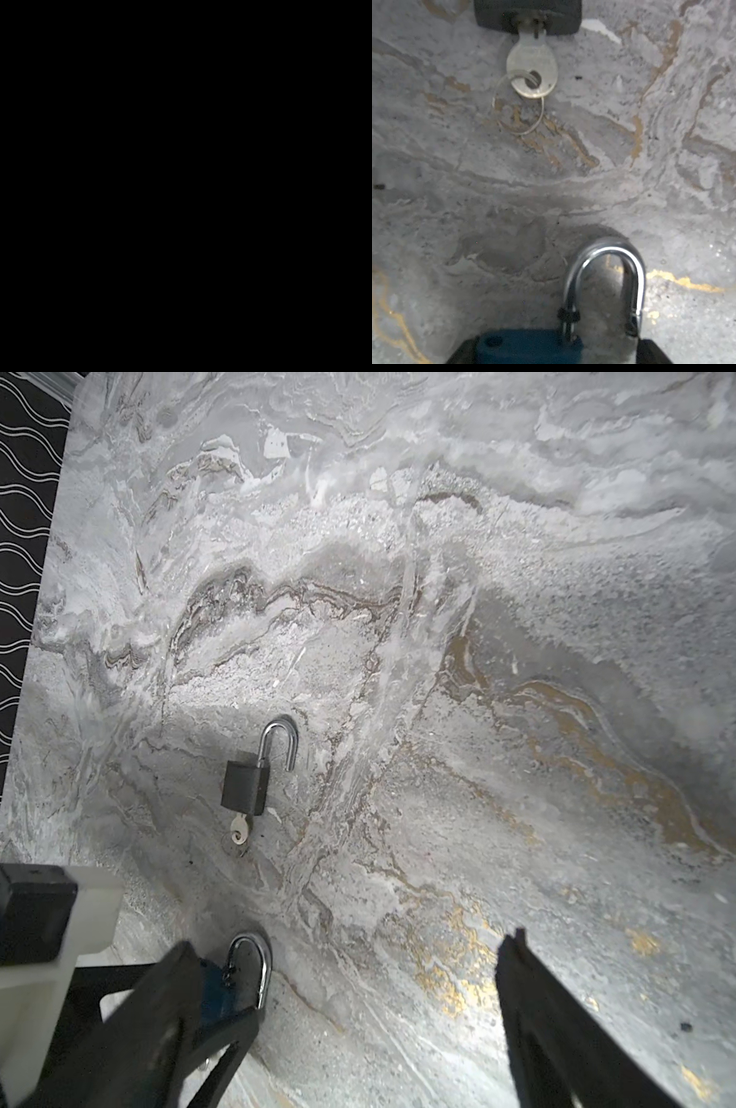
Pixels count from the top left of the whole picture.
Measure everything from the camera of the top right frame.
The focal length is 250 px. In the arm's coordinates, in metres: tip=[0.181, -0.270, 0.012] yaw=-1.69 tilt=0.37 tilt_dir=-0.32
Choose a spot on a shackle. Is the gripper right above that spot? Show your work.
Shackle: pixel (601, 244)
Going straight down, the gripper lands at: (557, 357)
Gap right in the picture ≈ 0.016 m
Gap up in the picture ≈ 0.039 m
Picture right, in the arm's axes = (cos(yaw), sin(yaw)) = (cos(-1.69), sin(-1.69)) = (-0.119, -0.993)
Picture up, in the arm's axes = (-sin(yaw), cos(yaw)) = (0.993, -0.119)
Move = gap right × picture right + gap up × picture up = 0.016 × (-0.119, -0.993) + 0.039 × (0.993, -0.119) = (0.037, -0.021) m
New position = tip + move = (0.181, -0.270) + (0.037, -0.021) = (0.218, -0.291) m
Distance to move = √(0.037² + (-0.021)²) = 0.043 m
Lined up (within 0.02 m)? 0.043 ≥ 0.02, so no
